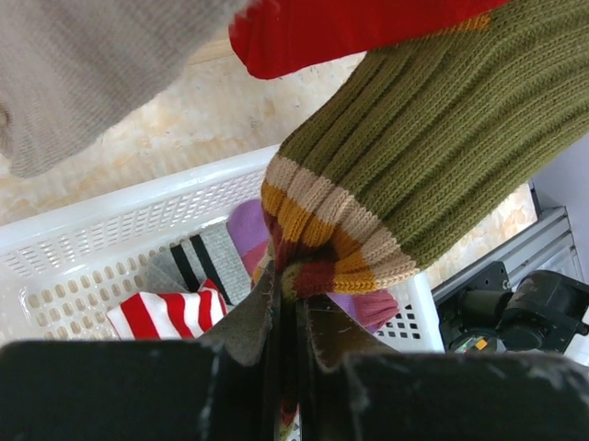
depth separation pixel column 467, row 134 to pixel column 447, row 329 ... 0.411 meters
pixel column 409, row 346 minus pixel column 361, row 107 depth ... 0.276 meters
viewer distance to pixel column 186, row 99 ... 0.377 meters
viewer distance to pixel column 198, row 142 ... 0.380 meters
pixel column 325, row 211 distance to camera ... 0.111 meters
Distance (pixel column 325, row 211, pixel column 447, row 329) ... 0.467 meters
